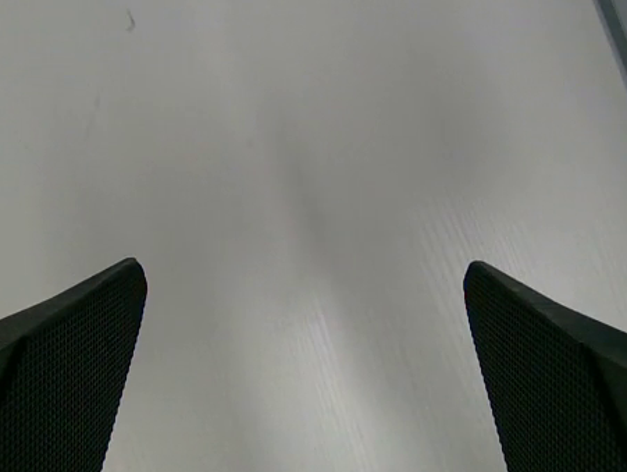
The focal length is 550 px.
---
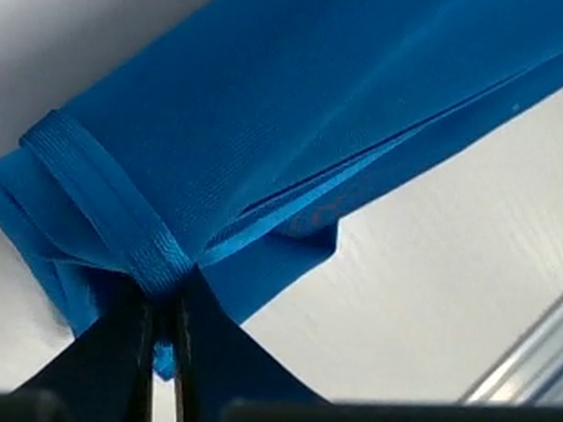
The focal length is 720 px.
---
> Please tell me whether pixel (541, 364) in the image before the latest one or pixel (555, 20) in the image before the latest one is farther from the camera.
pixel (555, 20) in the image before the latest one
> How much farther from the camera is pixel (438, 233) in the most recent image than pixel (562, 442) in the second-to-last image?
16.5cm
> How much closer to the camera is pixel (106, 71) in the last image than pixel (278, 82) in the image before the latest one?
21.6cm
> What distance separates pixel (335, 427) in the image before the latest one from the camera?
about 34.9cm
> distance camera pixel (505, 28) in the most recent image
about 17.0cm
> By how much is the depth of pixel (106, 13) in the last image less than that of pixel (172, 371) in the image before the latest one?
22.4cm
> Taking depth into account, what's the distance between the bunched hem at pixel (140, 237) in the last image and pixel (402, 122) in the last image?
about 6.8cm
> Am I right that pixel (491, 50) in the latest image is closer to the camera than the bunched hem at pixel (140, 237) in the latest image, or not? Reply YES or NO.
NO
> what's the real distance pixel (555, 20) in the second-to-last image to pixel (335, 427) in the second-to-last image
about 29.7cm
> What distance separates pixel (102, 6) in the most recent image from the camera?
about 13.4cm
